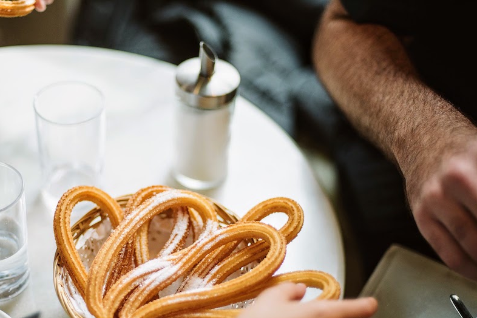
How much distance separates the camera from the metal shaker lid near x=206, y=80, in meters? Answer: It's about 0.896 meters away.
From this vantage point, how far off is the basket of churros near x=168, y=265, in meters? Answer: 0.782 meters or so.
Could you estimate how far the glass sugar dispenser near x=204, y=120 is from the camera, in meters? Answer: 0.912 meters.
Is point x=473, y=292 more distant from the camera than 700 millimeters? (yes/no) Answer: yes
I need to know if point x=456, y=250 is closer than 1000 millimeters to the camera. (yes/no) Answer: yes
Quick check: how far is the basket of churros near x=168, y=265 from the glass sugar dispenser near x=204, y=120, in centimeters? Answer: Somewhere around 19.5 centimeters.
